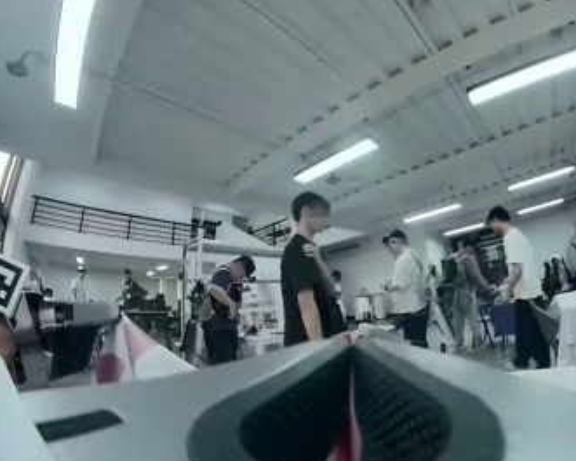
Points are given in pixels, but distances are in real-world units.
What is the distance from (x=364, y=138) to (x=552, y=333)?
2.37m

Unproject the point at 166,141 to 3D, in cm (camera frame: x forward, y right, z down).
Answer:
(308.6, -151.2, -103.5)

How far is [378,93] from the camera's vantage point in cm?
210.7

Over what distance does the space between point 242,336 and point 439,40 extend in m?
3.32

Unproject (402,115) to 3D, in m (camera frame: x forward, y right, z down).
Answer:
(2.525, 1.229, -1.287)

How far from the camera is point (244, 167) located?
3.79 meters

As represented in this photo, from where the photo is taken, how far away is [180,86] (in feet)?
7.28

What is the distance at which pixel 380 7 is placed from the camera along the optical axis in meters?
1.37

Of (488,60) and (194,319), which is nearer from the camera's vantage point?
(488,60)

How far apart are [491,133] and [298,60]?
2751 millimetres

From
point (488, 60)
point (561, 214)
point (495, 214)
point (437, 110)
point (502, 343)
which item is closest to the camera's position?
point (488, 60)

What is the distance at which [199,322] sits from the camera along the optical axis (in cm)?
248.4

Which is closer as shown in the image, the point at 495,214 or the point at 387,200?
the point at 495,214

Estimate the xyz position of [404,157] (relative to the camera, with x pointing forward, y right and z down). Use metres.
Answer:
(3.418, 1.660, -1.067)

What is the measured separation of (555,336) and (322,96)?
2.86 meters

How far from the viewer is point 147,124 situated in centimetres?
275.1

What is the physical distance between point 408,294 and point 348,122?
6.142 ft

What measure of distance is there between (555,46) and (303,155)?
3104 millimetres

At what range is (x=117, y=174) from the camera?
337.4 cm

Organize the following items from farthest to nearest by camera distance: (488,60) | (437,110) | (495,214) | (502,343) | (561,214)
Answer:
1. (561,214)
2. (502,343)
3. (437,110)
4. (495,214)
5. (488,60)

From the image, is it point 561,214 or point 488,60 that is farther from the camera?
point 561,214

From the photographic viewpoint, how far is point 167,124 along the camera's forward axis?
276.4 cm

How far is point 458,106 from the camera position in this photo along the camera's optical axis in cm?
227.2
